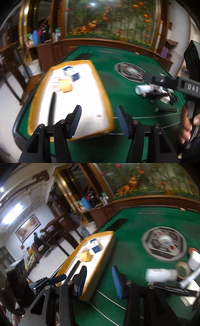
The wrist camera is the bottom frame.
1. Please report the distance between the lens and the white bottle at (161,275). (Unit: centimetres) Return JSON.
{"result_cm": 12.1}
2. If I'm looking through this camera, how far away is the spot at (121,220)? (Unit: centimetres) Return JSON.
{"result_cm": 44.1}
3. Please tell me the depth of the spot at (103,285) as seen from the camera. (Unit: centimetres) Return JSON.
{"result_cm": 20.5}
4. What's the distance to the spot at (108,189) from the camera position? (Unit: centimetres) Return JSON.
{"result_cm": 116.6}
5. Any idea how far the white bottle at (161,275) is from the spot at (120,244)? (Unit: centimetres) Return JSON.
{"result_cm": 20.7}
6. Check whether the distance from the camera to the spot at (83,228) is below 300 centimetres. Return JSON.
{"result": true}
